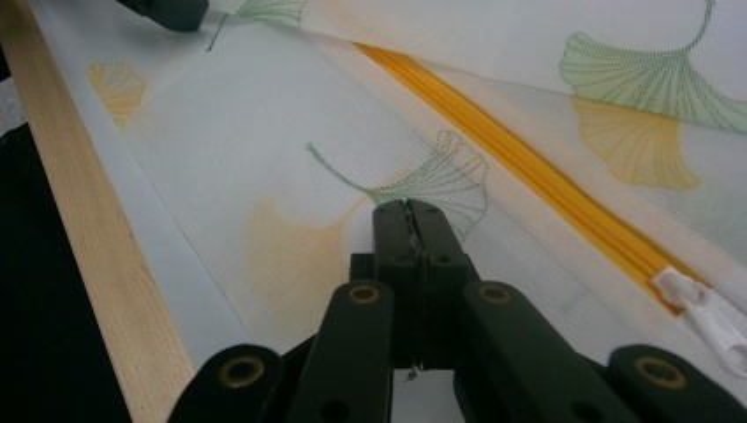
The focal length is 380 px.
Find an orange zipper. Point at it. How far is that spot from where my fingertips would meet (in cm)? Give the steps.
Where the fingertips would meet: pixel (403, 233), depth: about 11.2 cm
Orange zipper: pixel (518, 168), depth: about 11.4 cm
Forward = object depth - fingertip depth = 11.4 - 11.2 = 0.2 cm
Right of the fingertips: about 3.5 cm
Down from the fingertips: about -1.9 cm
Total distance = sqrt(forward^2 + right^2 + down^2) = sqrt(0.2^2 + 3.5^2 + (-1.9)^2) = 4.0 cm
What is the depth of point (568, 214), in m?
0.106
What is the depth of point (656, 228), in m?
0.100
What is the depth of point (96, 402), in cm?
13.7
